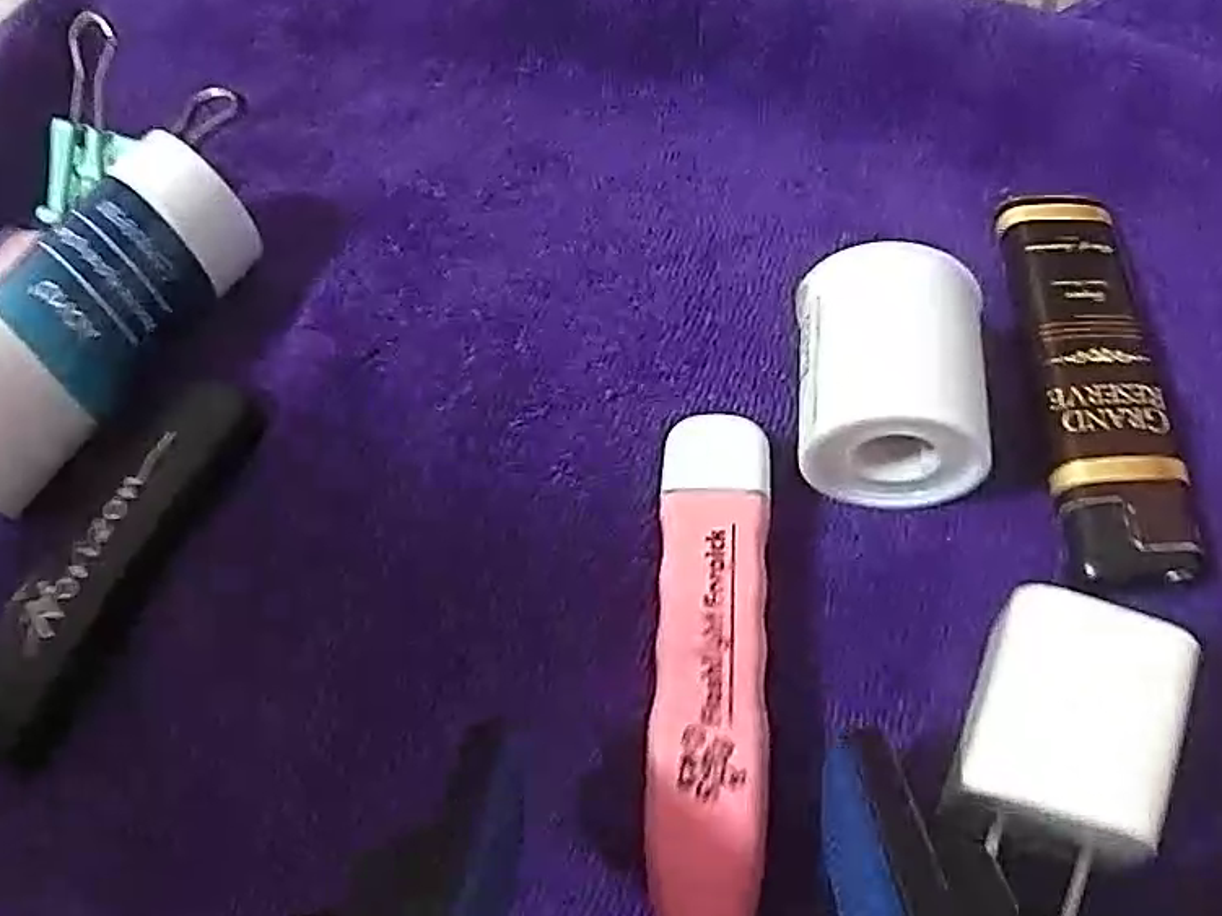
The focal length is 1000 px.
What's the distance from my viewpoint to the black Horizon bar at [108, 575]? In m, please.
0.151 metres
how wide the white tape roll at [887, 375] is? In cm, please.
2.8 centimetres
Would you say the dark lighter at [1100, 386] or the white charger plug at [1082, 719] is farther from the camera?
the dark lighter
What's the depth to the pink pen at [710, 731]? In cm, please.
13.1 centimetres
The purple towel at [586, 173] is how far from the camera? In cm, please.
19.9 centimetres
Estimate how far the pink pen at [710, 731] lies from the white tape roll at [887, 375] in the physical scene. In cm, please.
5.5 centimetres
